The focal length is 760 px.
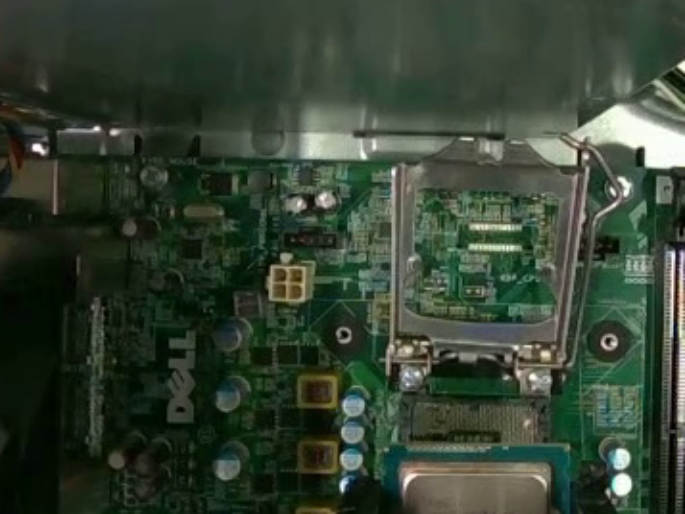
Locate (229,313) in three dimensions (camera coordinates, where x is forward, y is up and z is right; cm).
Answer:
(22.3, -1.6, -3.2)

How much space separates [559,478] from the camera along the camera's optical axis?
5.86 inches

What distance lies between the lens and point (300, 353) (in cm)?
22.0

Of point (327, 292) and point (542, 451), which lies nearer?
point (542, 451)

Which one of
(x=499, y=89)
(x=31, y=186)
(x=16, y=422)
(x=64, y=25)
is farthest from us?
(x=31, y=186)

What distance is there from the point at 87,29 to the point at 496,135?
13.3cm

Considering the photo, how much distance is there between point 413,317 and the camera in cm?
21.4

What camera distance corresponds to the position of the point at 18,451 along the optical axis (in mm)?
172

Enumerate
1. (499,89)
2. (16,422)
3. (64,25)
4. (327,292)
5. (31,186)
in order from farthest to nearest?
(327,292) > (31,186) > (16,422) > (499,89) > (64,25)

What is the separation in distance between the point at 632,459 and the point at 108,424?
14.9cm

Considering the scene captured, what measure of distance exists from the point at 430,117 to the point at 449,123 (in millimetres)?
13

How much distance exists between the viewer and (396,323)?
0.211 meters

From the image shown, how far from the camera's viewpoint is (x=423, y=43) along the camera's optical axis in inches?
4.07

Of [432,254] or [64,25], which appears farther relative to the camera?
[432,254]

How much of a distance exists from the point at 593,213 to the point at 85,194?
5.52 inches

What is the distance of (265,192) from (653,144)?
0.113m

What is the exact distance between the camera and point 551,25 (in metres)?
0.090

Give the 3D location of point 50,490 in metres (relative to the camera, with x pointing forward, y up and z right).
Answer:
(0.178, -0.051, -0.064)

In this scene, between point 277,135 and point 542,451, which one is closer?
point 542,451

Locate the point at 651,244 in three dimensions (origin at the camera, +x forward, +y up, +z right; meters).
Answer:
(0.206, 0.003, 0.087)

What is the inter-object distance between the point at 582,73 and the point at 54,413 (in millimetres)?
134

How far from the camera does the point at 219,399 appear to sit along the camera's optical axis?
22.2 centimetres

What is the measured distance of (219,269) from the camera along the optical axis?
0.731 ft
